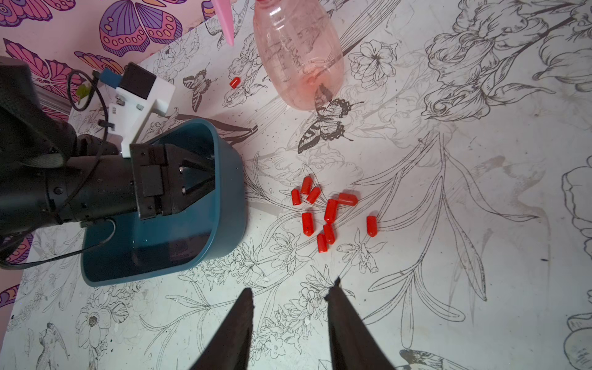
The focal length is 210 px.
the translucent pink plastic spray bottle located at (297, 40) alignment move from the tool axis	right 0 in, up 4 in
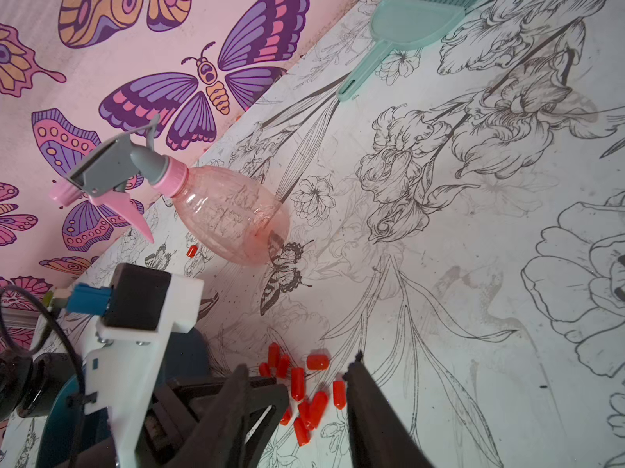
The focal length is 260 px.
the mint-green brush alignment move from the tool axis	right 5 in, up 6 in
